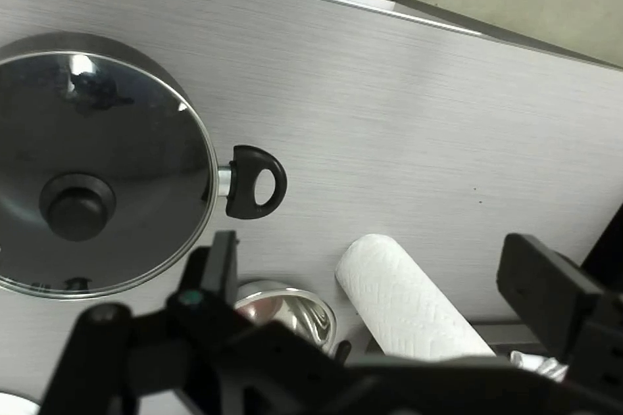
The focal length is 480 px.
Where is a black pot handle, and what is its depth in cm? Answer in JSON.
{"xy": [252, 160], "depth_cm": 46.8}
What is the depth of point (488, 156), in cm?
68.7
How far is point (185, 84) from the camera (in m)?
0.52
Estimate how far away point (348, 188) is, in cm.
64.7
